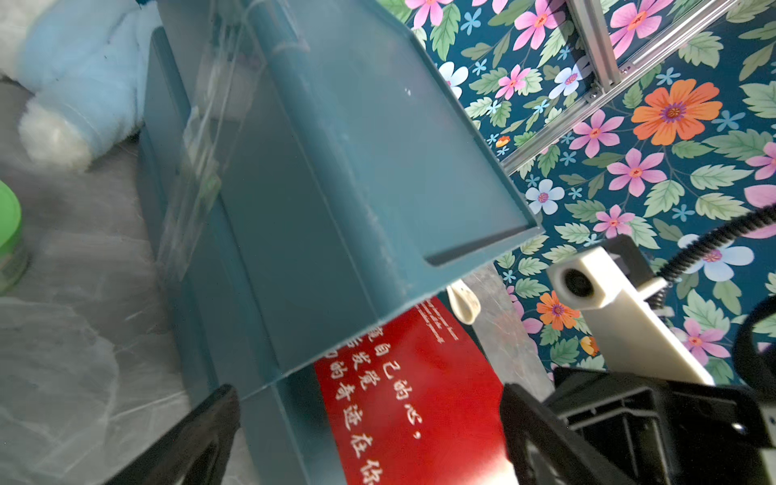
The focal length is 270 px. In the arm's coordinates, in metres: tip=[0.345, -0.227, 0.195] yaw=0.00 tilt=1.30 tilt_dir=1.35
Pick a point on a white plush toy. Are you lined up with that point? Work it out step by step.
White plush toy: pixel (74, 46)
Going straight down, the gripper lands at: (223, 460)
Error right in the picture ≈ -0.208 m
Error up in the picture ≈ 0.208 m
Picture right, in the arm's axes = (cos(yaw), sin(yaw)) = (cos(0.00), sin(0.00)) = (1.000, 0.000)
Picture up, in the arm's axes = (-sin(yaw), cos(yaw)) = (0.000, 1.000)
Move = error right × picture right + error up × picture up = -0.208 × (1.000, 0.000) + 0.208 × (0.000, 1.000) = (-0.208, 0.208) m
New position = tip + move = (0.345, -0.227) + (-0.208, 0.208) = (0.137, -0.019) m
Distance to move = √((-0.208)² + 0.208²) = 0.294 m
Lined up (within 0.02 m)? 0.294 ≥ 0.02, so no
